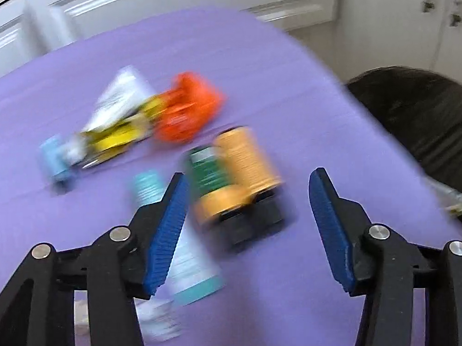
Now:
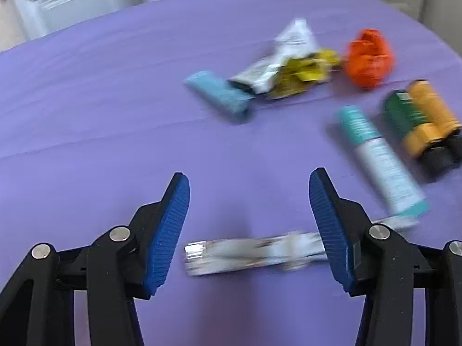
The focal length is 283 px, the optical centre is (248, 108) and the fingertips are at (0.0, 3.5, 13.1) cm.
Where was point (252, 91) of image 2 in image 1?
[69, 162]
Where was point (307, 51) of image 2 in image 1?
[127, 108]
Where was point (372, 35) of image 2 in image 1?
[187, 79]
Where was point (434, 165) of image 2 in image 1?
[231, 238]
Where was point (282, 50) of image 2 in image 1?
[98, 113]
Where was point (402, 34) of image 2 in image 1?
[256, 58]
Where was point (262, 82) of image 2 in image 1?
[78, 150]
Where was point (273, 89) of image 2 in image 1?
[86, 157]
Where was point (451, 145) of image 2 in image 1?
[254, 213]
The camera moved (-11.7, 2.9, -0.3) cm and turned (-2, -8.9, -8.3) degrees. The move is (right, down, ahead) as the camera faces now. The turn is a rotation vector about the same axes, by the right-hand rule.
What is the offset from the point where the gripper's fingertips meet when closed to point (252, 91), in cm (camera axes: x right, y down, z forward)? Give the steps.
Same point in image 1: (69, 162)
Lens distortion: too large to triangulate
Depth: about 21.1 cm
Right of the camera = (x - centre x) * depth / focal length = (252 - 248) * 21.1 / 283 = 0.3 cm
Down from the camera = (y - centre y) * depth / focal length = (91 - 108) * 21.1 / 283 = -1.3 cm
From the fingertips = (right, down, depth) - fingertips = (0.3, -1.3, 21.1) - (0.0, 3.5, 13.1) = (0.3, -4.8, 8.0) cm
Between the fingers? no
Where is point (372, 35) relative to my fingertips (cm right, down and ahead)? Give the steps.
Same point in image 1: (187, 79)
Lens distortion: too large to triangulate
Depth: about 21.6 cm
Right of the camera: about 10.5 cm
Down from the camera: about -6.2 cm
From the fingertips = (right, down, depth) - fingertips = (10.5, -6.2, 21.6) - (0.0, 3.5, 13.1) = (10.5, -9.7, 8.5) cm
Between the fingers? no
